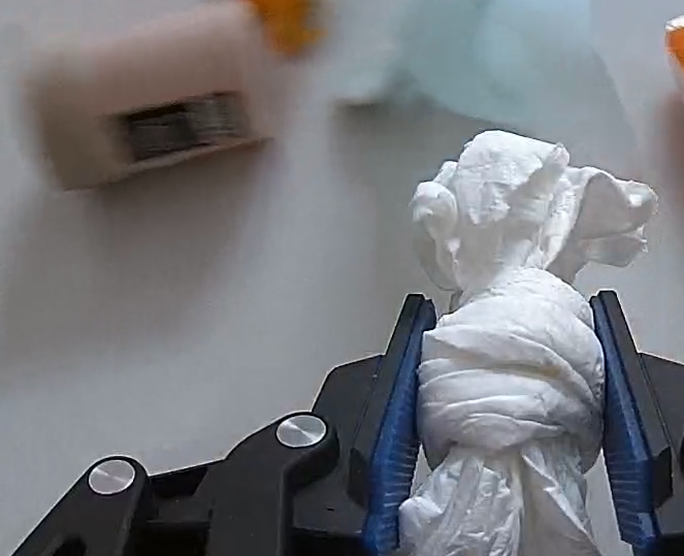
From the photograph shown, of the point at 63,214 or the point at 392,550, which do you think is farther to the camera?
the point at 63,214

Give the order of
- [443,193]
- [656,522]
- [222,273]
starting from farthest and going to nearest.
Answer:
[222,273] → [443,193] → [656,522]

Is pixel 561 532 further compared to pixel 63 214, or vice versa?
pixel 63 214

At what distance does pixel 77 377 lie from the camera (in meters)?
0.181

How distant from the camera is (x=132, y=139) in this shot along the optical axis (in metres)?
0.187

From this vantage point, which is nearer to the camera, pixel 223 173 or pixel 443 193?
pixel 443 193

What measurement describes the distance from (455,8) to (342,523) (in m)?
0.137

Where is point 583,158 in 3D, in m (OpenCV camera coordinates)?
(0.077, -0.038, 0.191)

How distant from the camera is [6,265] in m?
0.203

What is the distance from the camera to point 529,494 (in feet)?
0.271

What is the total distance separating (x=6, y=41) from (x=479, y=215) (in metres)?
0.259

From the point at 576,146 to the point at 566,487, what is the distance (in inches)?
5.52

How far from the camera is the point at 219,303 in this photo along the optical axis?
186 millimetres

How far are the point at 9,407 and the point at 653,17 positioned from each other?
0.276 m

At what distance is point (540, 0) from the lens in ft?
0.559

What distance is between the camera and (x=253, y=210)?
0.653ft

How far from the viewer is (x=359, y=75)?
0.218 meters

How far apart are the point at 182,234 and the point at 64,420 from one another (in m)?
0.070

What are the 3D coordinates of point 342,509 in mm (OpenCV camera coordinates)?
(-1, 29, 77)

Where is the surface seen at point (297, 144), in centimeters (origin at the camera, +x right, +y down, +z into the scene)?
(-1.5, -4.3, 20.9)

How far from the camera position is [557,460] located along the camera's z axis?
85 mm

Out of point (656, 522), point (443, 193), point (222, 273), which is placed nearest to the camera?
point (656, 522)

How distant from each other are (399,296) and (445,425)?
0.089 meters
